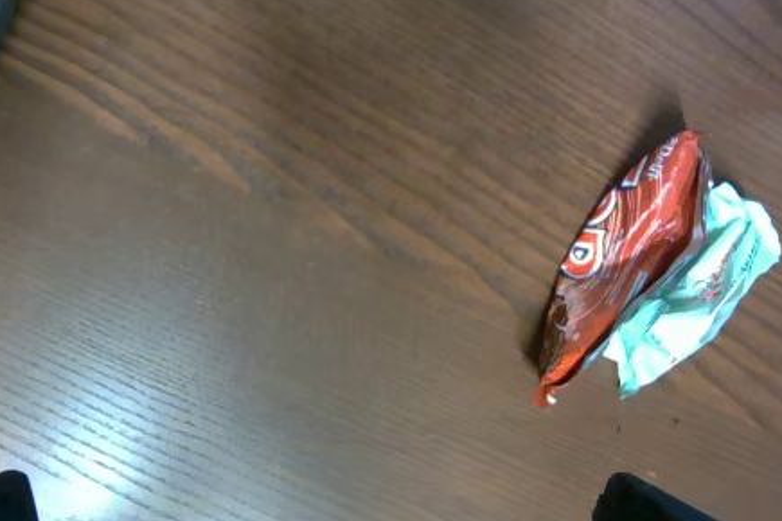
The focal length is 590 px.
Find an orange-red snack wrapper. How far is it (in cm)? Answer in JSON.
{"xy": [642, 229], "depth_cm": 31.0}
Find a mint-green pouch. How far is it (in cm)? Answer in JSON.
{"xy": [675, 318], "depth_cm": 30.1}
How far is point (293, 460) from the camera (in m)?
0.327
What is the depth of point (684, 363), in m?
0.350
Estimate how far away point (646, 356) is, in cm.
30.8
